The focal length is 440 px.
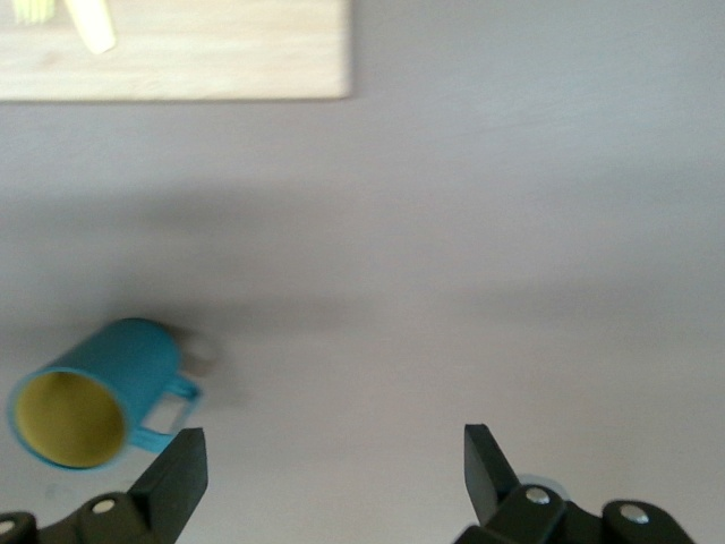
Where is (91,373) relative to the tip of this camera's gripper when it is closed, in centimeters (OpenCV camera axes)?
(-16.4, 0.4, 11.3)

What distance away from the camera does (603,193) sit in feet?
1.16

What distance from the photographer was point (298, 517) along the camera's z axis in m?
0.44

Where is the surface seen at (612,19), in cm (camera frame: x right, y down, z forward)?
(18.1, -18.6, 31.8)

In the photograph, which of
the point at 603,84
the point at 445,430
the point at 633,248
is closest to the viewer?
the point at 603,84

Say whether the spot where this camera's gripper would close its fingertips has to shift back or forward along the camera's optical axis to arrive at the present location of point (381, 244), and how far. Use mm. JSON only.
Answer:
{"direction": "forward", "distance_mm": 199}

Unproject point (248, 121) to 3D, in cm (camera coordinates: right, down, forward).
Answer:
(-9.0, -11.7, 33.5)

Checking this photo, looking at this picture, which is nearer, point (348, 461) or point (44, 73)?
point (44, 73)

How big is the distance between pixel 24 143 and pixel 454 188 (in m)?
0.34

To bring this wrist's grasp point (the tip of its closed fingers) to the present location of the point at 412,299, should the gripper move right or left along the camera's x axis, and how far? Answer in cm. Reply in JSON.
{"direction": "right", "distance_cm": 5.1}

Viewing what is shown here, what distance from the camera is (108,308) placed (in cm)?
37.1

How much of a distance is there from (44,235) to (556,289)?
1.403 ft

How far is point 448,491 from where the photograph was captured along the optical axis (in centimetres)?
43.1

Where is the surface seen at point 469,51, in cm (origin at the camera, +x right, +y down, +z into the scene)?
(7.7, -16.5, 32.3)

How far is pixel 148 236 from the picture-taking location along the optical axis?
355 mm

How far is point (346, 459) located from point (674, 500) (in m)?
0.33

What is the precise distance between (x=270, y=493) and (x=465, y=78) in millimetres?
414

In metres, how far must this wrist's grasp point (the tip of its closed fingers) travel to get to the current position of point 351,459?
0.28

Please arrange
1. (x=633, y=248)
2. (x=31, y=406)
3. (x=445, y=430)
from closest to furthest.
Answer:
(x=31, y=406) → (x=633, y=248) → (x=445, y=430)

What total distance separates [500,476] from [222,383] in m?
0.33

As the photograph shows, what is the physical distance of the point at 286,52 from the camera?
0.32m

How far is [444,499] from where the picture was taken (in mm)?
433

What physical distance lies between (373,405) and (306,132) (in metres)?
0.25

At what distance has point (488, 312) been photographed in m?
0.38

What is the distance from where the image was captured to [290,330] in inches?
15.11

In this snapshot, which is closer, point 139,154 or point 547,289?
point 139,154

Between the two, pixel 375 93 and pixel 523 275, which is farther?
pixel 523 275
